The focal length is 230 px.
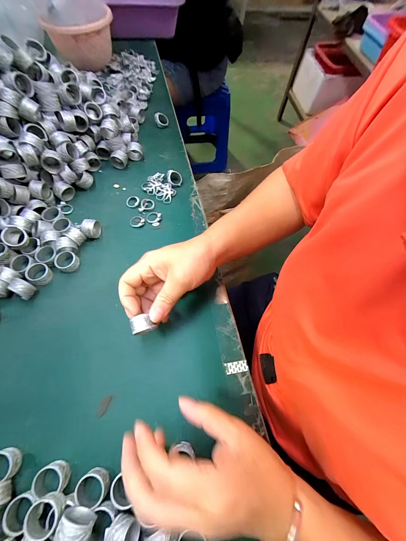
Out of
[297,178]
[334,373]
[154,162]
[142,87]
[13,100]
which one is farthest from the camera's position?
[142,87]

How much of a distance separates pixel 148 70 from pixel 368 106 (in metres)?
0.583

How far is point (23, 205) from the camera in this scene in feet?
1.157

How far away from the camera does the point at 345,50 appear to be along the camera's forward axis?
0.972 meters

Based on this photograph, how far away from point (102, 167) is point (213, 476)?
0.473 meters

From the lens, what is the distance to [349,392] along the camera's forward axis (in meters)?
0.178

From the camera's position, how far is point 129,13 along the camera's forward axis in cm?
57.4

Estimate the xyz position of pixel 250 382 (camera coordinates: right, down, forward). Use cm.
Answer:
(5.7, 13.4, 28.2)

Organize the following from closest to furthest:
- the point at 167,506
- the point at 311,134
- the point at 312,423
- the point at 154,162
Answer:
1. the point at 167,506
2. the point at 312,423
3. the point at 154,162
4. the point at 311,134

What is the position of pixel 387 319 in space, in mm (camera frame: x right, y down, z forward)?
(121, 32, 153)

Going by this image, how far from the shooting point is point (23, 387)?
268 millimetres

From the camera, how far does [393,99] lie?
0.154 metres

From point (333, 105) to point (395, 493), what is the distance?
141.1 centimetres

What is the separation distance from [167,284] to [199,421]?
0.428 feet

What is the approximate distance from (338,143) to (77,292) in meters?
0.345

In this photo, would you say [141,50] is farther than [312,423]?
Yes

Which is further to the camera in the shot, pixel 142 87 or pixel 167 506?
pixel 142 87

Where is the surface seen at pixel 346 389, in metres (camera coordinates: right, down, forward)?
(0.110, 0.092, 0.180)

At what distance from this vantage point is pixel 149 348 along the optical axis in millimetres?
293

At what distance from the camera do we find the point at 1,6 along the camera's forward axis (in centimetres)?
39.5

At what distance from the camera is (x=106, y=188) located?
408 millimetres

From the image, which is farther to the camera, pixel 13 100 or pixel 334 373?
pixel 13 100

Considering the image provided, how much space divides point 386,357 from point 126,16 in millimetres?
880
